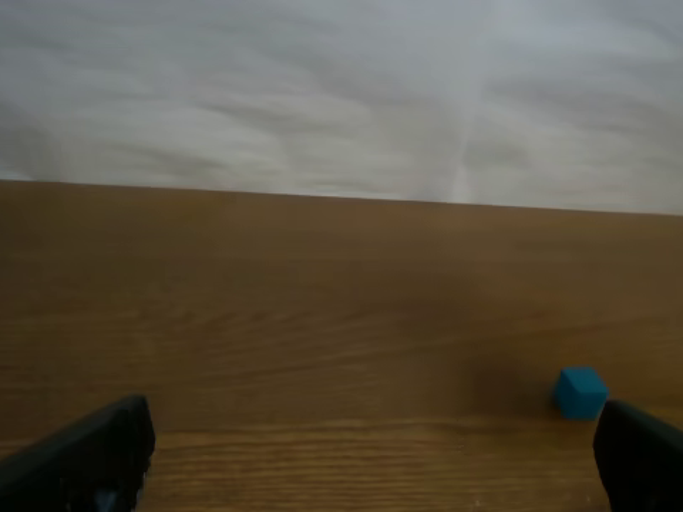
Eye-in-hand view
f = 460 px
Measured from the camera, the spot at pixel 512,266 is 52.5 centimeters away.
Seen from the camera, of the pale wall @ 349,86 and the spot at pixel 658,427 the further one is the pale wall @ 349,86.
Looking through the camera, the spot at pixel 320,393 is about 33.5 centimeters away.
